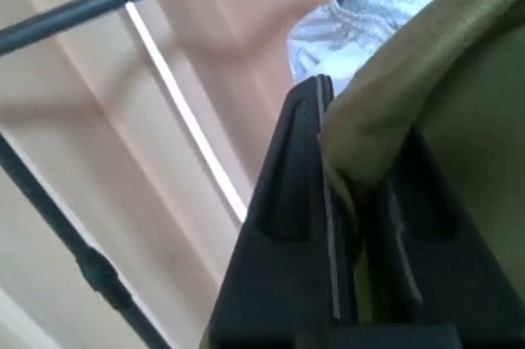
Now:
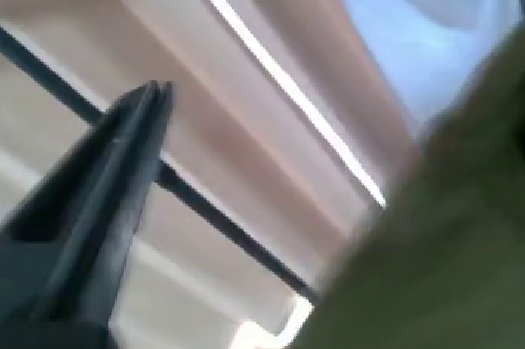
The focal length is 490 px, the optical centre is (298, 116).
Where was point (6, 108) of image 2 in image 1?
out of view
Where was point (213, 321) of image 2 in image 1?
out of view
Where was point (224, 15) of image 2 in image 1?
[201, 148]
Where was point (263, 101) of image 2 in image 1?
[219, 226]
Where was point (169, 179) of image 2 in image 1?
[122, 298]
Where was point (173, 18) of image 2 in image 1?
[154, 142]
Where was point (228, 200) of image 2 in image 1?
[163, 316]
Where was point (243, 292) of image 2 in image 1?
out of view
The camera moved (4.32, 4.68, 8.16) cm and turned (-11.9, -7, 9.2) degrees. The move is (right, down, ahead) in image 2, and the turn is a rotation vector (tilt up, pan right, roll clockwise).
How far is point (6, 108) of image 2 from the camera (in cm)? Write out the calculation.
Same point in image 1: out of view, so can't triangulate
Depth by eye ≈ 70.2 cm
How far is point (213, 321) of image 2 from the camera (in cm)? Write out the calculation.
Same point in image 1: out of view, so can't triangulate
Depth by eye ≈ 125.4 cm
